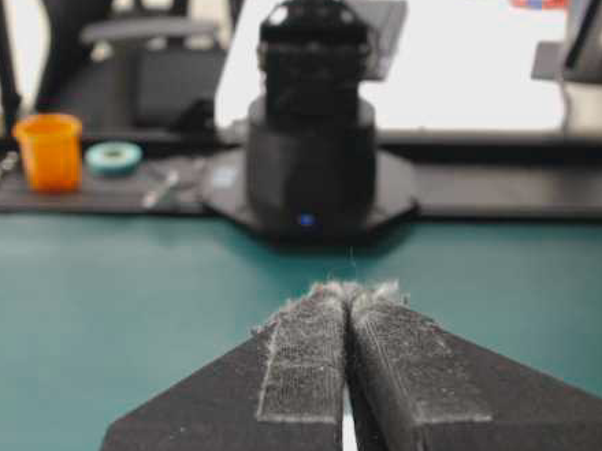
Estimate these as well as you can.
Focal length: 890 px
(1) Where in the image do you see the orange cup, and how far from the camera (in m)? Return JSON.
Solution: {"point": [48, 148], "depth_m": 0.816}
